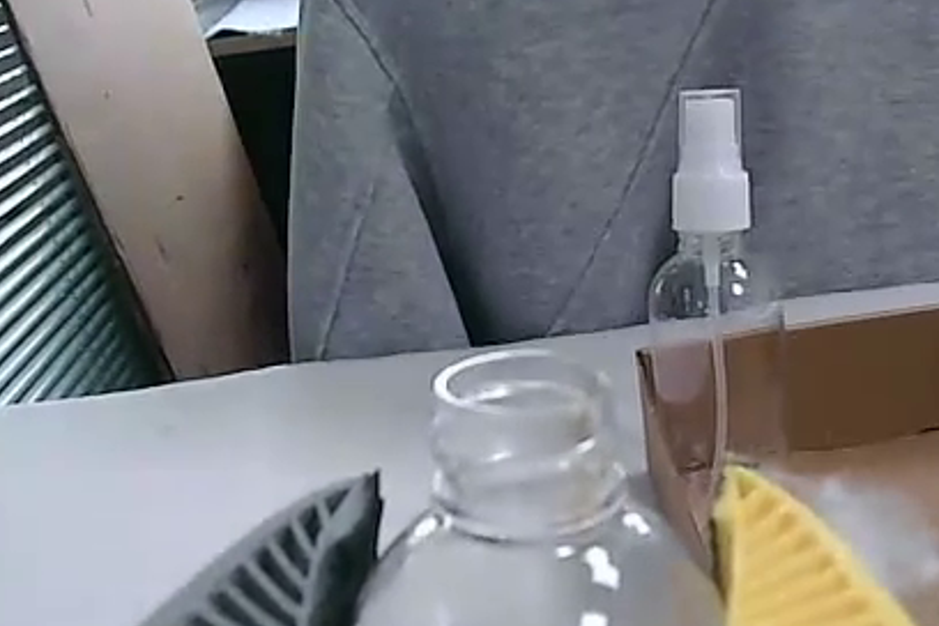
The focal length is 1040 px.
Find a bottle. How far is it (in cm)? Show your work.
Pixel: (710, 291)
Opposite edges: (650, 287), (776, 287)
Span in the image = 776 − 650 = 126 px
Real span ≈ 3.8 cm
Depth = focal length × real span ÷ span in the image = 1040 × 3.8 ÷ 126 = 31.4 cm
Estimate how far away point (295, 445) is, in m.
0.444
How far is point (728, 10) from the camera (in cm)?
41.4
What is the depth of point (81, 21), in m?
1.137
